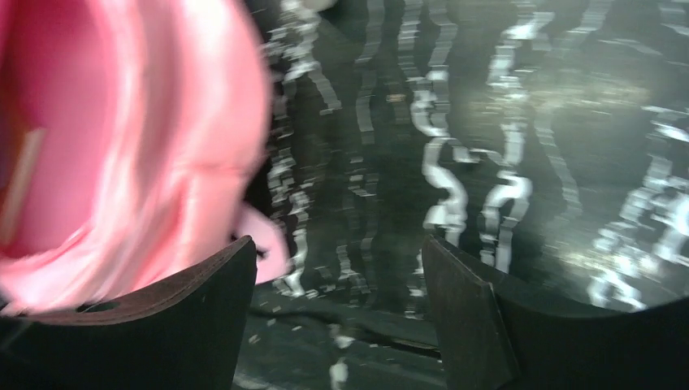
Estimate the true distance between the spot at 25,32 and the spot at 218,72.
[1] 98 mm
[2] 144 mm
2
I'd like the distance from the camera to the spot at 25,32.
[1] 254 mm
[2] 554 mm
1
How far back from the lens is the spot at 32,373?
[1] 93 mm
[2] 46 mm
2
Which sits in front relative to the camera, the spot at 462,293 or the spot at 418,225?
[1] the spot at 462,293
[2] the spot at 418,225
1
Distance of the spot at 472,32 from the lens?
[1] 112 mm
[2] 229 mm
2
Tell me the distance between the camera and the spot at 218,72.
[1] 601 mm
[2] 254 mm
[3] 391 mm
2
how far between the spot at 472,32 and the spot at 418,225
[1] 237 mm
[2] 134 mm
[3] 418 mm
2
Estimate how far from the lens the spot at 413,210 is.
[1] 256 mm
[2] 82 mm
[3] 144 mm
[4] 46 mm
1
